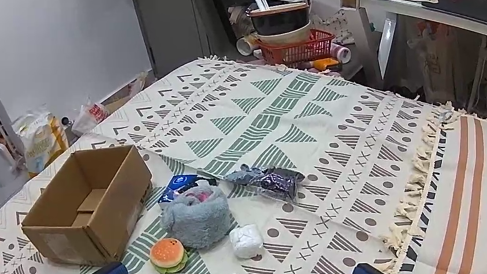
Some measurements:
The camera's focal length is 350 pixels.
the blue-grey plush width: 4 inches.
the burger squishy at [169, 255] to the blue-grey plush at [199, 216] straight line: 3 inches.
